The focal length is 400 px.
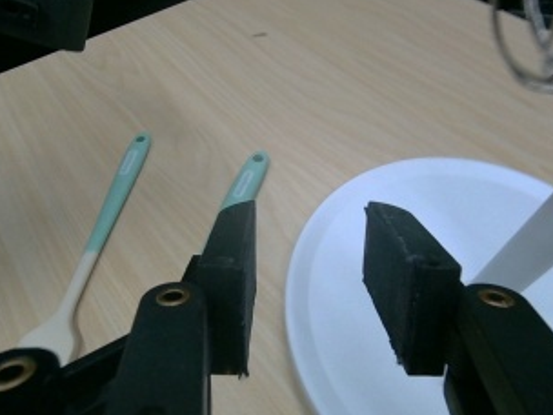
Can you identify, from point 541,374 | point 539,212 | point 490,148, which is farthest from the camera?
point 490,148

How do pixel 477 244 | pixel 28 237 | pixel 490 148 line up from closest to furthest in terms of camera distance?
pixel 477 244, pixel 28 237, pixel 490 148

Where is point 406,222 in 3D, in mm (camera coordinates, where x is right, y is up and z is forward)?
(25, -3, 77)

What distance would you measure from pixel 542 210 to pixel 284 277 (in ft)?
0.45

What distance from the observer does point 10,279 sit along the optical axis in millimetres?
241

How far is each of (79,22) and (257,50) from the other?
0.777ft

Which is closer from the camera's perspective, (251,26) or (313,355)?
(313,355)

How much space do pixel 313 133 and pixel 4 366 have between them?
0.27 meters

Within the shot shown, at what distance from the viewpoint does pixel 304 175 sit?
0.28 meters

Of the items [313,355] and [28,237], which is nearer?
[313,355]

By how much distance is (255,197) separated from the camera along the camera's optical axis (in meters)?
0.27

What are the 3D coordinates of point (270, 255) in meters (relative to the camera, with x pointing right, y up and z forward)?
(-0.004, -0.030, 0.245)

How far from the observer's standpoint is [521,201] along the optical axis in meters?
0.25

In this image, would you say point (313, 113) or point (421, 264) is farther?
point (313, 113)

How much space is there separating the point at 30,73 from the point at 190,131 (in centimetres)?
18.1

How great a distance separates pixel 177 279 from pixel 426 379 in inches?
5.75

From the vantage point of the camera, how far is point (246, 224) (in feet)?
0.30

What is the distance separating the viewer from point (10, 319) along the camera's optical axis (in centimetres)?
22.6

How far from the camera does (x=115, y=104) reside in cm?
33.6

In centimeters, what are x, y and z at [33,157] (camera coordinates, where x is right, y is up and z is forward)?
(-18.6, 3.8, 30.2)

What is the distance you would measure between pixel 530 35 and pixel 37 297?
47.1 centimetres

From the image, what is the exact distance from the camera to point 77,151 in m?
0.30

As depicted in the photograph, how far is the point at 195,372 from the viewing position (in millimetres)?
54
